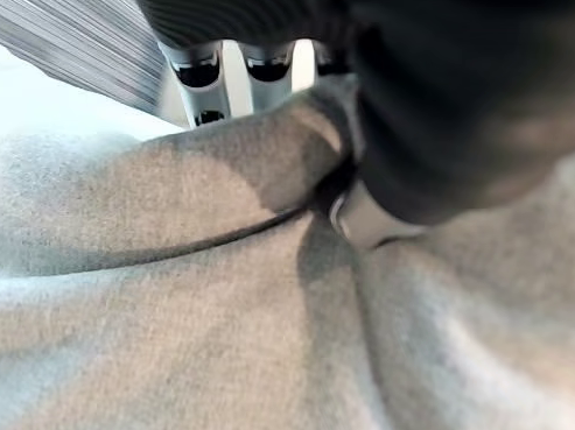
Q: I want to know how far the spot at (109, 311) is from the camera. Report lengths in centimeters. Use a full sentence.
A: The estimated depth of the spot at (109, 311) from the camera is 10.2 cm.
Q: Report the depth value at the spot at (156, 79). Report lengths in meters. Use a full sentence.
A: The spot at (156, 79) has a depth from the camera of 0.741 m.
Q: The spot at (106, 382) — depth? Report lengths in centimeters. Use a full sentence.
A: Looking through the camera, the spot at (106, 382) is about 10.0 cm away.
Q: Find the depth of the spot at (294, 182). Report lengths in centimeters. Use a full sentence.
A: The spot at (294, 182) has a depth from the camera of 11.1 cm.
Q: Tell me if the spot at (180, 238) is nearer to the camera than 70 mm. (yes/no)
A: No.
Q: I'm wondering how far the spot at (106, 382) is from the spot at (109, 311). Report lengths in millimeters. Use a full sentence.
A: In the real scene, the spot at (109, 311) and the spot at (106, 382) are separated by 18 mm, point to point.
